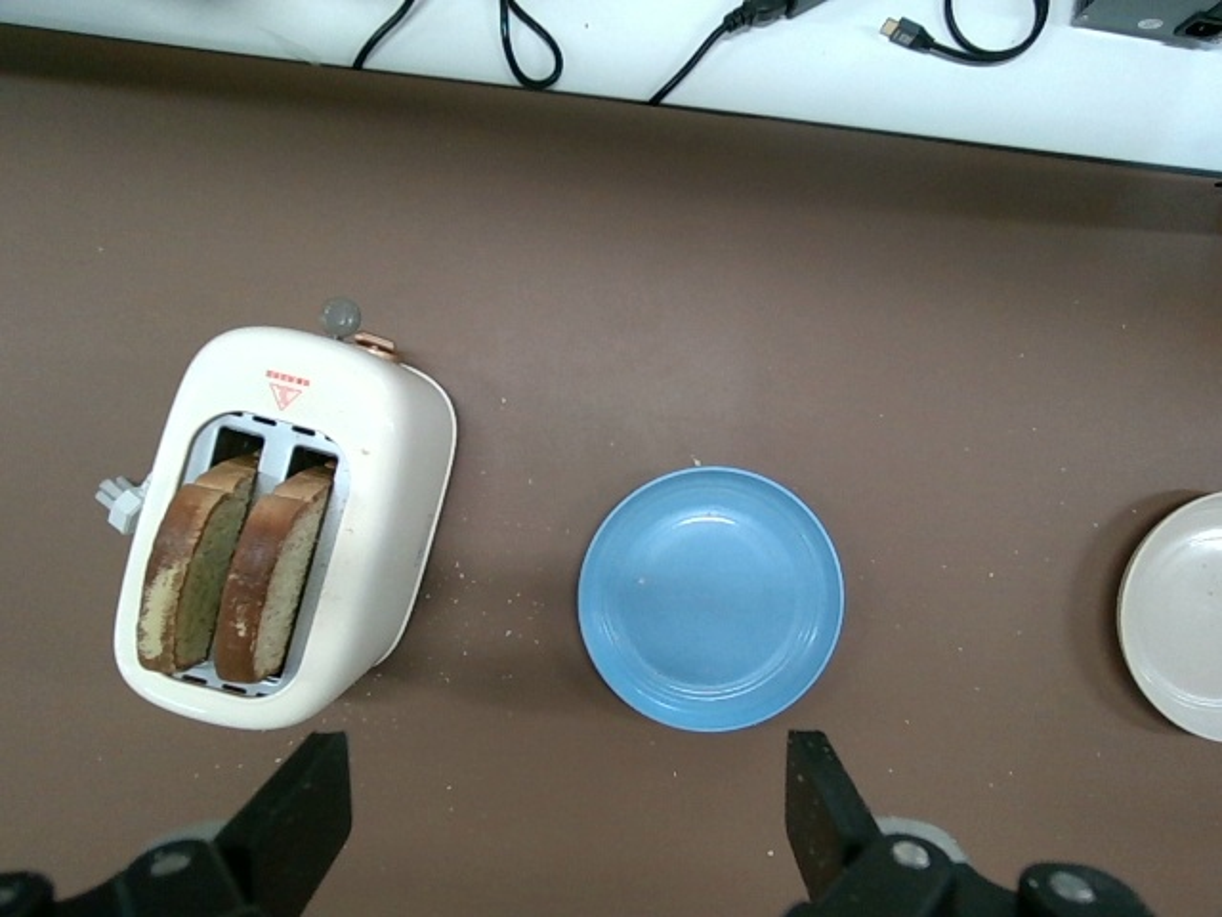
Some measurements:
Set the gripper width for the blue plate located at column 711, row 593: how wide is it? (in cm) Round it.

20cm.

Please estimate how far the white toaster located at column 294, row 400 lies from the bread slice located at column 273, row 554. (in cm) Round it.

9cm.

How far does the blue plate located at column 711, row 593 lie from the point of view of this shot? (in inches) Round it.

22in.

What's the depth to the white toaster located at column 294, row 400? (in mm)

397mm.

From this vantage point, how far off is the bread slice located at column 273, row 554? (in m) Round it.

0.35m.

